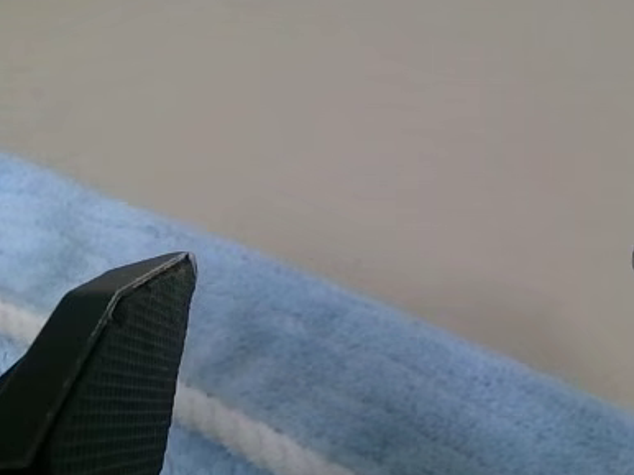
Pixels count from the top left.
Camera-to-white edging seen at (332,470) range, in centimeters? Number only. 12.9
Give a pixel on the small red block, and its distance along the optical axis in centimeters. small red block not found
